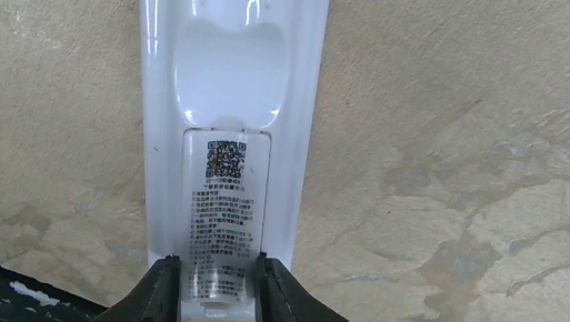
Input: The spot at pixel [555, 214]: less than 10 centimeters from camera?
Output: No
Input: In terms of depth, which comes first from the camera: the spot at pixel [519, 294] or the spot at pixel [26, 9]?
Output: The spot at pixel [26, 9]
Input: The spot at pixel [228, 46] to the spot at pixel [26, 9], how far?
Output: 6.1 centimeters
